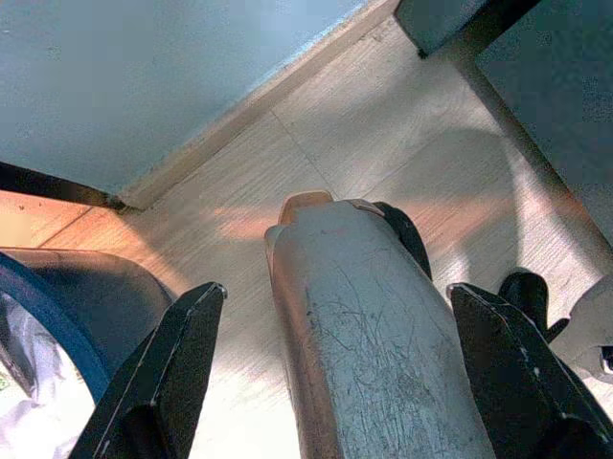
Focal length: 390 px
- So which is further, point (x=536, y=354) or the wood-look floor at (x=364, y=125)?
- the wood-look floor at (x=364, y=125)
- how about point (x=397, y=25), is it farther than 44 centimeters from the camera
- yes
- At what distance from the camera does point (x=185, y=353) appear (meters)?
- around 0.082 meters
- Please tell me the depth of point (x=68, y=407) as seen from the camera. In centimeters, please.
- around 34.4 centimeters
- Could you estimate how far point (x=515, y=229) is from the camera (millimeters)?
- around 592 millimeters
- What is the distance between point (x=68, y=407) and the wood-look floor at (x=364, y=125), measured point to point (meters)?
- around 0.490 meters
